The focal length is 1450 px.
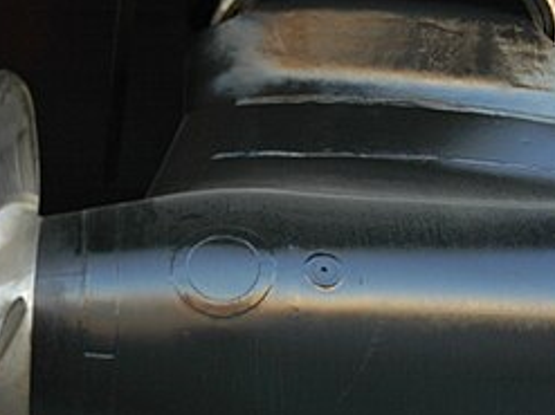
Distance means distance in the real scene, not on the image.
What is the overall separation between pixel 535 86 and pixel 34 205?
158 centimetres

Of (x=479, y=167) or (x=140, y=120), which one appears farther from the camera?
(x=140, y=120)

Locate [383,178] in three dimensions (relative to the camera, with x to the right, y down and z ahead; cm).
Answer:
(30, -8, 406)

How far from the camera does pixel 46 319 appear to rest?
12.0ft

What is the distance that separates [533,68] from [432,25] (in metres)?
0.34

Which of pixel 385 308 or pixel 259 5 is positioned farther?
pixel 259 5

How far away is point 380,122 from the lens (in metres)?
4.24

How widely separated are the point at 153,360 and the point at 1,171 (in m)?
0.71

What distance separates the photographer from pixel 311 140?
4.17 m

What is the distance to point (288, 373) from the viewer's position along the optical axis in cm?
362

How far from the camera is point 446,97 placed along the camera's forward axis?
4.37m

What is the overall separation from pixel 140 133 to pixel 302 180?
3.93ft

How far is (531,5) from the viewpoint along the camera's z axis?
14.9 feet

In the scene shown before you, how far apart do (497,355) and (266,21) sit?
1345 millimetres

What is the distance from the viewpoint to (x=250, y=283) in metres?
3.62

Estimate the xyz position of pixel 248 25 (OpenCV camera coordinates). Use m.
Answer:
(-0.09, -0.55, 4.42)

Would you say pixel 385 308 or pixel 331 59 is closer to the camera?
pixel 385 308

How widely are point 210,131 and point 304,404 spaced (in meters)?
0.97

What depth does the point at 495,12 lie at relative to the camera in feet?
14.8

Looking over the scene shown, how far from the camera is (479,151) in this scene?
13.8 ft

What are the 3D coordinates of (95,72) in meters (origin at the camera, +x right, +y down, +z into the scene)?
(-0.61, -0.45, 4.91)
